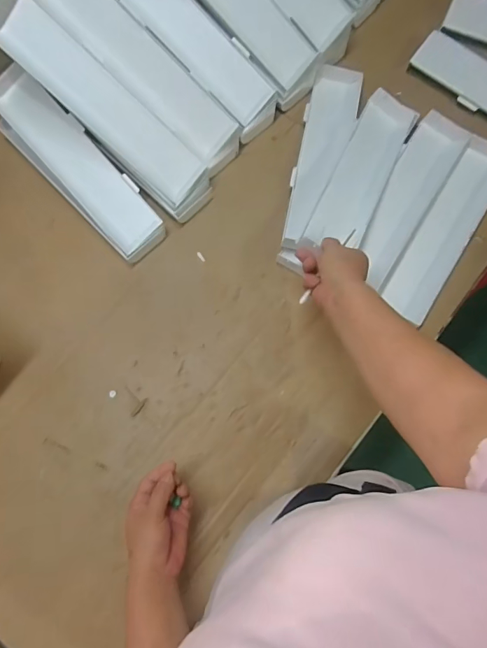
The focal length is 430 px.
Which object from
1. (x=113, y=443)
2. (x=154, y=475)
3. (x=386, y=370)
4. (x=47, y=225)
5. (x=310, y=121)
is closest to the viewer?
(x=386, y=370)

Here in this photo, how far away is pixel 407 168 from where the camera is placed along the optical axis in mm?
702

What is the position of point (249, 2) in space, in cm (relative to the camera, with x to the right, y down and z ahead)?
(0.7, -48.1, 67.6)

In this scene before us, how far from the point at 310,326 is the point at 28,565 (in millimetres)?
508

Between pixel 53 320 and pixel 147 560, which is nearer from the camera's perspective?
pixel 147 560

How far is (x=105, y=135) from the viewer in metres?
0.649

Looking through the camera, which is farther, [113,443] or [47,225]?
[47,225]

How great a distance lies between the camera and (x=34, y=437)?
23.02 inches

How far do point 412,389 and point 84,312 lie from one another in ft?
1.532

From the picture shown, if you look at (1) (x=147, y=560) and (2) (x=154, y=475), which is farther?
(2) (x=154, y=475)

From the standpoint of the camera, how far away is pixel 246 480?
0.594 metres

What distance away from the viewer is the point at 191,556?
0.555 metres

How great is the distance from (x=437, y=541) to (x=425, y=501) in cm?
4.1

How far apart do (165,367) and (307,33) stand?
0.566 m

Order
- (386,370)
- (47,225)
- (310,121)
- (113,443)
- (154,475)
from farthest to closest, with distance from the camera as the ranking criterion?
(310,121)
(47,225)
(113,443)
(154,475)
(386,370)

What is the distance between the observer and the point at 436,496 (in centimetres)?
26.2

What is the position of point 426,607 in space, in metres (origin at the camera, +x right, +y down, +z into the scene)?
(0.080, 0.125, 0.189)

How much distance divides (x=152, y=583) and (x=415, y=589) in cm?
33.4

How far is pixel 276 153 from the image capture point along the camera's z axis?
736 millimetres

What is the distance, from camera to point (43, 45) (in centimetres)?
58.4

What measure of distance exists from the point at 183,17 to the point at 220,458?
2.182ft

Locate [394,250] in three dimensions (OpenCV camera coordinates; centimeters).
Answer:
(22.2, -10.7, 66.4)

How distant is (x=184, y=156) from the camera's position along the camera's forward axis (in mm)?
669
